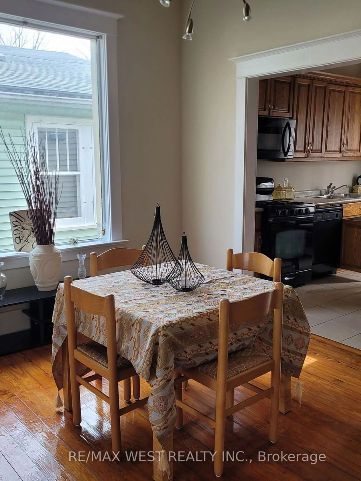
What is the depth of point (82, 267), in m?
3.600
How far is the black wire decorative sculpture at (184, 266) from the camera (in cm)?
245.7
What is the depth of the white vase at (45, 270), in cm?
350.4
